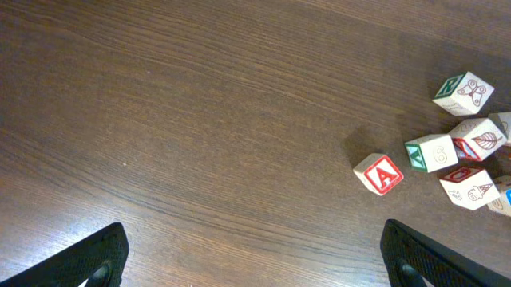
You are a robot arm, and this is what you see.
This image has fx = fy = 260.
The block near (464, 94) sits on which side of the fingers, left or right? right
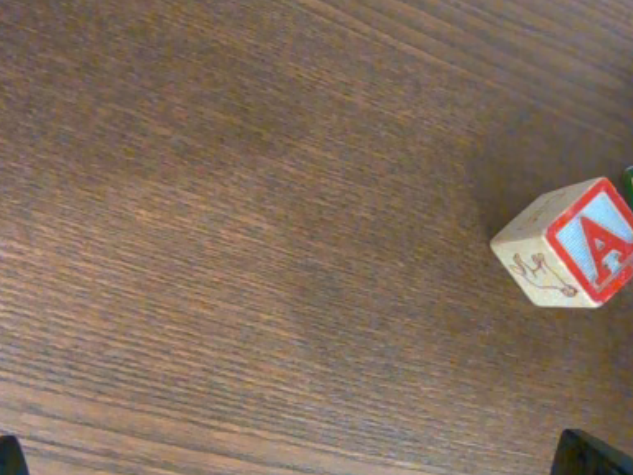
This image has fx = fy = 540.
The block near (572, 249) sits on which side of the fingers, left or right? right
